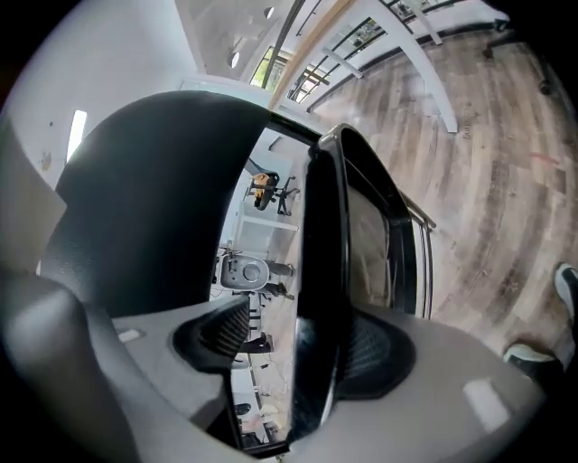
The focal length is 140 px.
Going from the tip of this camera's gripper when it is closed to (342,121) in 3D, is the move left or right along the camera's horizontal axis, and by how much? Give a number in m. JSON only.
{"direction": "right", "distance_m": 0.578}

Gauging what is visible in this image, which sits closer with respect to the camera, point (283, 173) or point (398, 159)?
point (398, 159)

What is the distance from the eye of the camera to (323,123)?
156.6 cm

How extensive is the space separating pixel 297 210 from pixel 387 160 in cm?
128.7

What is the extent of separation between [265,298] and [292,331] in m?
1.017

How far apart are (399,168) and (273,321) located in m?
2.449

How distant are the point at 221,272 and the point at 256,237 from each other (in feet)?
5.366

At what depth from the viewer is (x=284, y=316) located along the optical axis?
1677mm

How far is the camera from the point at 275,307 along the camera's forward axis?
1.961m

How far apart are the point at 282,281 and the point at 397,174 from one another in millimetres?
1832

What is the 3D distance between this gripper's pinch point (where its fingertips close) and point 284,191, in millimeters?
2111

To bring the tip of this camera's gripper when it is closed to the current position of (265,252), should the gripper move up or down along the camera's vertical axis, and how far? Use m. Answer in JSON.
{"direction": "down", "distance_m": 0.451}

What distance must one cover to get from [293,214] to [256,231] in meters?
1.043

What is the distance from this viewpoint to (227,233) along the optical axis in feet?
8.017

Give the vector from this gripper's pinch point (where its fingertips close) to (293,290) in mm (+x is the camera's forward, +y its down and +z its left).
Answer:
(1506, 712, -45)

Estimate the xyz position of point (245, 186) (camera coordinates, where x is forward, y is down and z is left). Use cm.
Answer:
(225.5, -74.1, 78.1)

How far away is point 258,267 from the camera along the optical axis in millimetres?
1255

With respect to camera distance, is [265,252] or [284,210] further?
[265,252]

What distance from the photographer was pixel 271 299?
2182 mm

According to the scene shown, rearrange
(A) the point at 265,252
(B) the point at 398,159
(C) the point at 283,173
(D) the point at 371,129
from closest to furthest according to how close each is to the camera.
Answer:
1. (B) the point at 398,159
2. (D) the point at 371,129
3. (C) the point at 283,173
4. (A) the point at 265,252

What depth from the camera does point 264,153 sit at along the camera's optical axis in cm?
220.4

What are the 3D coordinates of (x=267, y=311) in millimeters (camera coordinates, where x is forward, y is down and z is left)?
(2243, 1493, 404)

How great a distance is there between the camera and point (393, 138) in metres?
0.680

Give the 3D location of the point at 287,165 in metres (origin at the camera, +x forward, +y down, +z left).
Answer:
(2.387, -1.190, 0.044)

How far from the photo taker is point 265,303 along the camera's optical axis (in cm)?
237.1

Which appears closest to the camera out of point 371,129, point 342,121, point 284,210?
point 371,129

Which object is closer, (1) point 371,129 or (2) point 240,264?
(1) point 371,129
